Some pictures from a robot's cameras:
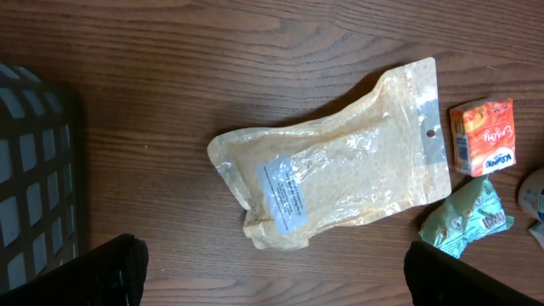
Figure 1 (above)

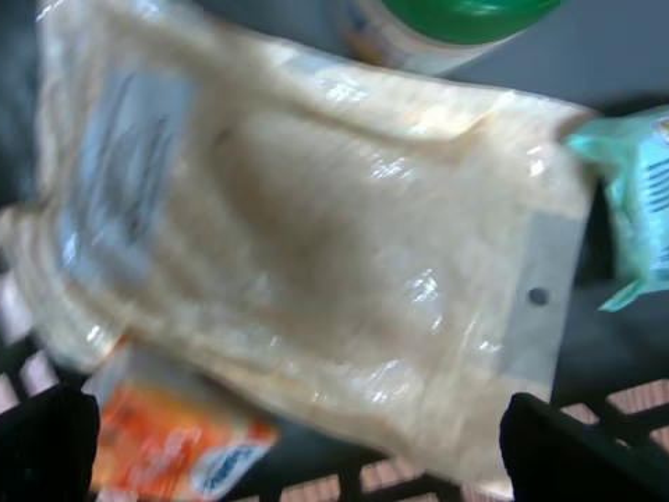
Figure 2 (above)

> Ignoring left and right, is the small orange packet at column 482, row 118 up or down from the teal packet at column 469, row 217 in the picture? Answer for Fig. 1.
Up
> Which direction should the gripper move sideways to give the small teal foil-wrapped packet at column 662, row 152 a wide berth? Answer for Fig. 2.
Left
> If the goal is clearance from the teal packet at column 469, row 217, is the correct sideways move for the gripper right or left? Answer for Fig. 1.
Left
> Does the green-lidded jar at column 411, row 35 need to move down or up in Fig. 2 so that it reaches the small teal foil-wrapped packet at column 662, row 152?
Down
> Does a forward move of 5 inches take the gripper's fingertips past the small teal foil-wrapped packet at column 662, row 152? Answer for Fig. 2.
Yes
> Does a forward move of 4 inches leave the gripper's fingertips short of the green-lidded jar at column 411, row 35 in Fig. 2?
No
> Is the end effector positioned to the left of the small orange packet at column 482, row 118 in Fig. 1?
Yes
